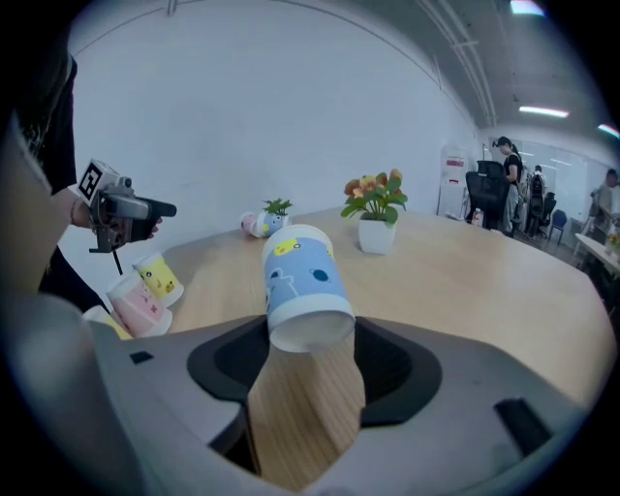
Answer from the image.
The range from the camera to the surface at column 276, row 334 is 7.5 cm.
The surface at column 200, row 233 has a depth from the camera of 53.2 cm.
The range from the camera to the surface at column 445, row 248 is 24.7 cm.
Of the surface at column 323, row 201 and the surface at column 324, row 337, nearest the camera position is the surface at column 324, row 337.
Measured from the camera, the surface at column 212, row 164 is 47.9 cm away.
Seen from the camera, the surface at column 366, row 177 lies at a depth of 24.3 cm.
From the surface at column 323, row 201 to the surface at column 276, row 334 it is 72.5 cm.
